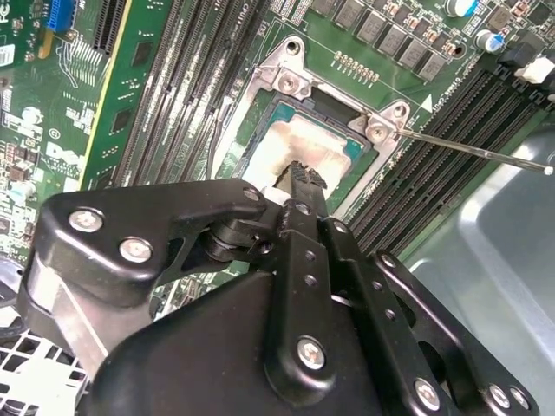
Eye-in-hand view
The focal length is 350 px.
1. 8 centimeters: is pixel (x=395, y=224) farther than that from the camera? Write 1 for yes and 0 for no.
1
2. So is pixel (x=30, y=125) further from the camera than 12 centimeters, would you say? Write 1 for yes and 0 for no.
1
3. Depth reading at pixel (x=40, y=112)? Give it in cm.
15.8 centimeters.
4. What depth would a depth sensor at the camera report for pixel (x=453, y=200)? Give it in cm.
18.2 centimeters.
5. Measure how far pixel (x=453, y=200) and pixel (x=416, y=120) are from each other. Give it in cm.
5.2 centimeters.
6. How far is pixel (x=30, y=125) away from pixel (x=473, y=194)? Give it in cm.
22.4 centimeters.
